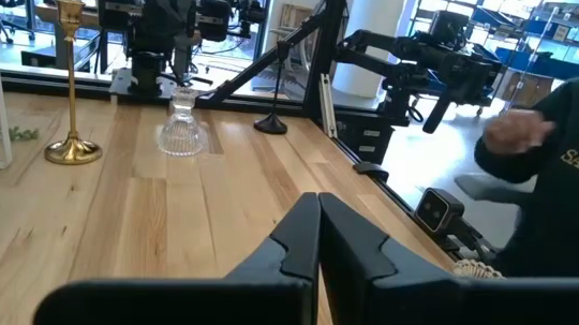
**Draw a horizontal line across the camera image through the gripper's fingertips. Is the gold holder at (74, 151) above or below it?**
above

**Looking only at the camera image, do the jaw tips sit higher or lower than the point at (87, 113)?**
lower

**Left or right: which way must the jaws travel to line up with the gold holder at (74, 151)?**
left

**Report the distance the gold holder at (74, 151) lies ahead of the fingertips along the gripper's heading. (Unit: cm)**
32.7

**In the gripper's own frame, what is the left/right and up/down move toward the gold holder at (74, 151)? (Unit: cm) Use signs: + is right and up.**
[-29.1, -10.0]

